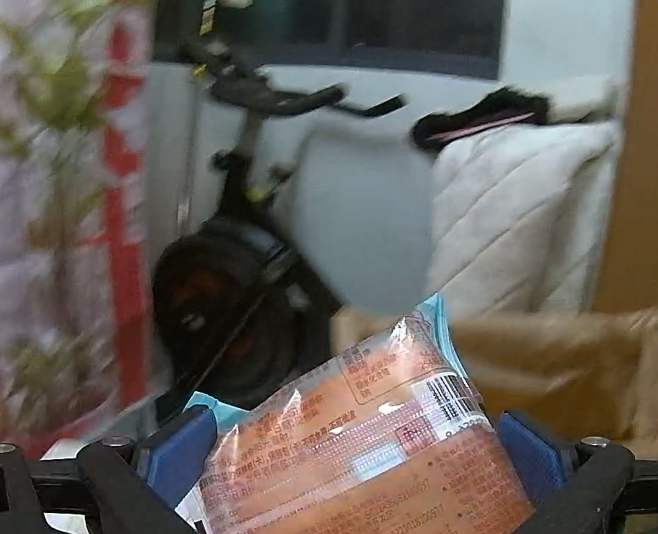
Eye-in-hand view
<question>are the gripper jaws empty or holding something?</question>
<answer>Holding something</answer>
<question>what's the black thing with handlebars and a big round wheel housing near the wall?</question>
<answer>It's an exercise bike.</answer>
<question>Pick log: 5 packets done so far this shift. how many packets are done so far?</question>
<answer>5 packets are done so far.</answer>
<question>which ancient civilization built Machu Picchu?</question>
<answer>The Inca built Machu Picchu.</answer>
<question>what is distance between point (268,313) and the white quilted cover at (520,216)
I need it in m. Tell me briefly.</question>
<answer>Roughly 0.683 m in a straight line.</answer>
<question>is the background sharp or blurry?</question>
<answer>Somewhat blurry</answer>
